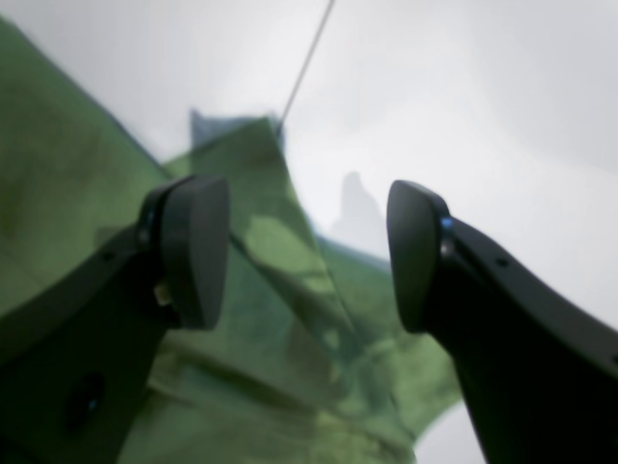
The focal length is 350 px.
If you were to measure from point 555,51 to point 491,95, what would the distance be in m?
0.029

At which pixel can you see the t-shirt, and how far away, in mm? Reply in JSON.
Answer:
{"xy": [20, 213], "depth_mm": 138}

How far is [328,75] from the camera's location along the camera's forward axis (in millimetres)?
133

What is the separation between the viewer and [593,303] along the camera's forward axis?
184 mm

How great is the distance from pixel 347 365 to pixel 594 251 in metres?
0.133

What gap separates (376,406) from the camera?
190 mm

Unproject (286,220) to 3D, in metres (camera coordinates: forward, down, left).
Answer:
(0.153, -0.005, 0.010)

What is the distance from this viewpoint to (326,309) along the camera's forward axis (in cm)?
17.0

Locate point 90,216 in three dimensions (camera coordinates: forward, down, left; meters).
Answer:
(0.139, -0.006, 0.087)

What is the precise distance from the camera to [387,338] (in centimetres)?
18.1

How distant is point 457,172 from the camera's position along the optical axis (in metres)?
0.151

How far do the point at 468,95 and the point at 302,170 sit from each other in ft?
0.236

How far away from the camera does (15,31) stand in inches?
4.67

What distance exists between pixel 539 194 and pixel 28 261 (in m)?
0.217

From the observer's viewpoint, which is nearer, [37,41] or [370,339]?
[37,41]

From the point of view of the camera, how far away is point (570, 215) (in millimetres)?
164
